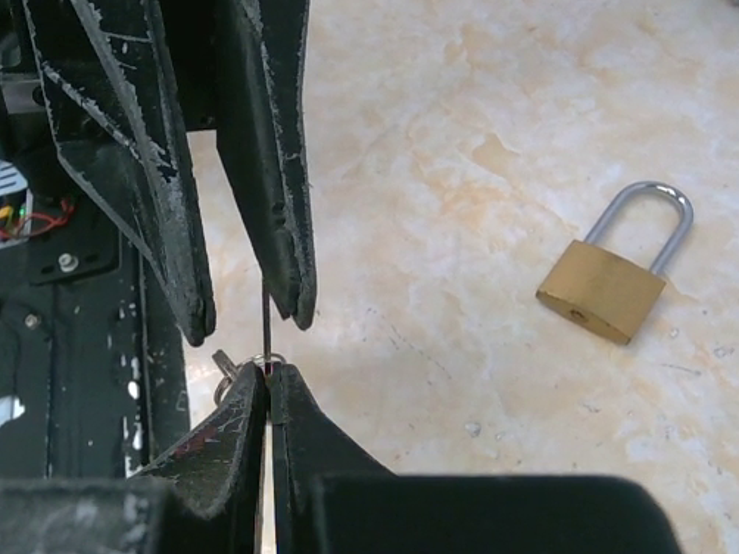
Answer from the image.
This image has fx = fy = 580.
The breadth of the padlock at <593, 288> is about 5.2 cm.
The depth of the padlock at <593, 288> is 33.2 cm.
